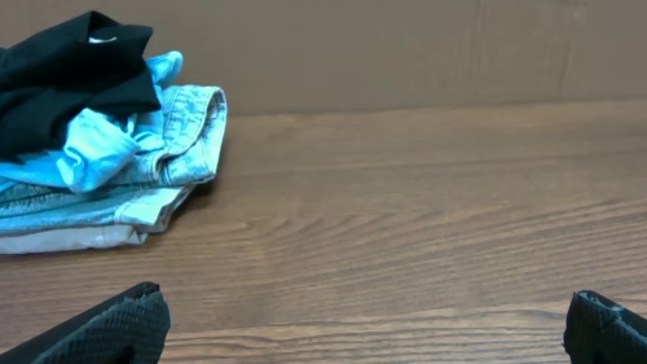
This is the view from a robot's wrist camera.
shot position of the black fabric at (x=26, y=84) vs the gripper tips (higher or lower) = higher
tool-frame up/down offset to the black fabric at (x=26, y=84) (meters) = 0.028 down
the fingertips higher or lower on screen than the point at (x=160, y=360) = higher
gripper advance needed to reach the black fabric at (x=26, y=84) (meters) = 0.273
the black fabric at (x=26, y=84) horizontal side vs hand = left
